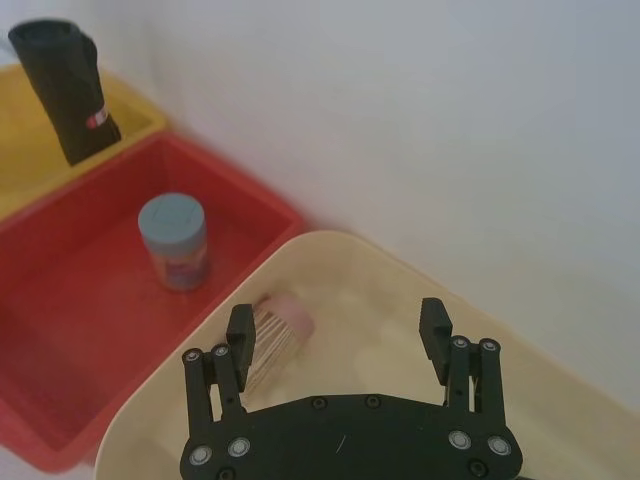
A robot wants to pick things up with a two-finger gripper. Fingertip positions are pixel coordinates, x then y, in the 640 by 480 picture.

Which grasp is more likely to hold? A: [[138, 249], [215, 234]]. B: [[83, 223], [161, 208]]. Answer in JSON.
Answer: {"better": "A", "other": "finger_hits_object"}

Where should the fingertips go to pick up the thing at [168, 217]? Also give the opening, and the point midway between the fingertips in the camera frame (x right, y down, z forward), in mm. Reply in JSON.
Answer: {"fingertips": [[132, 250], [219, 229]], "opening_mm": 70, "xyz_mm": [-119, 0, 324]}

